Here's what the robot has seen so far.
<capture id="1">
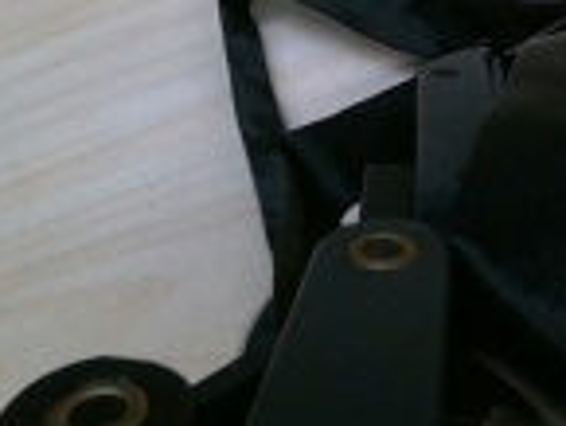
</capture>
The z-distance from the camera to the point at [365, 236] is 0.083 metres.
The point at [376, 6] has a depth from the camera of 0.169 metres.
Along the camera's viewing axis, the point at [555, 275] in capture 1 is 0.083 metres out.
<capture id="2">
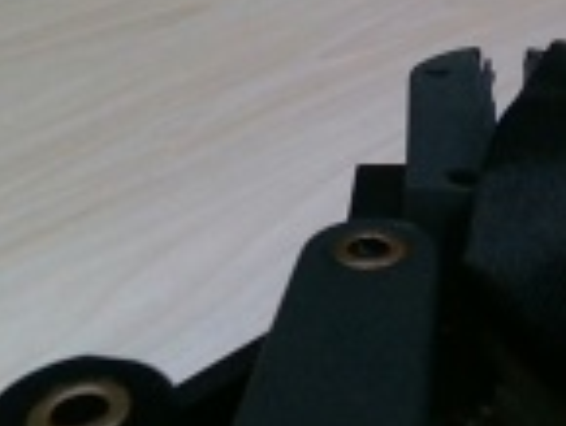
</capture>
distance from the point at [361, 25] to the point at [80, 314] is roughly 0.182 metres
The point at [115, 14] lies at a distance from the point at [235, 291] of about 0.158 metres.
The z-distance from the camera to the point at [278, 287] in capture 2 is 0.345 metres.
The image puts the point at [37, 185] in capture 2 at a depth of 0.375 metres.
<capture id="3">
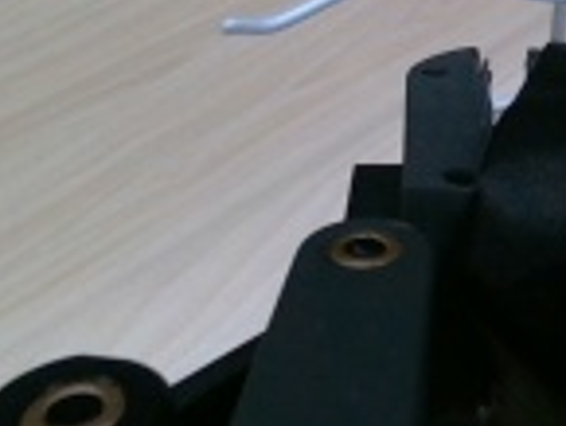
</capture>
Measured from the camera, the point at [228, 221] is 0.416 metres away.
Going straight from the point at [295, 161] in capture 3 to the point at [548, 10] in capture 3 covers 0.168 metres.
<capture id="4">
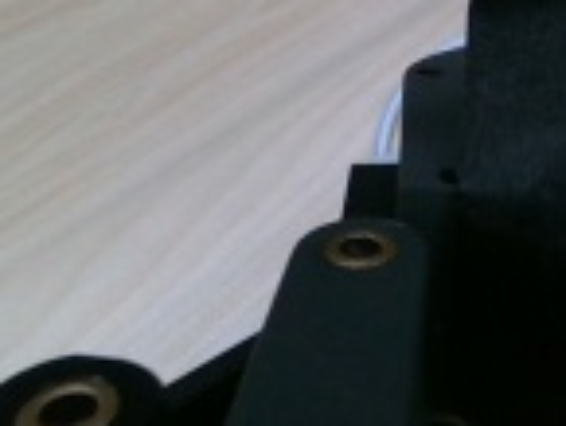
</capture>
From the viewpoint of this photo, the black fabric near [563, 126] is 0.087 metres away.
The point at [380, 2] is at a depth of 0.383 metres.
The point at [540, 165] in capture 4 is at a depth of 0.086 metres.
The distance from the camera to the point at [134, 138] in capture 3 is 0.450 metres.
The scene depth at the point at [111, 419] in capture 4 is 0.066 metres.
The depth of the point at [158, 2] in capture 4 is 0.403 metres.
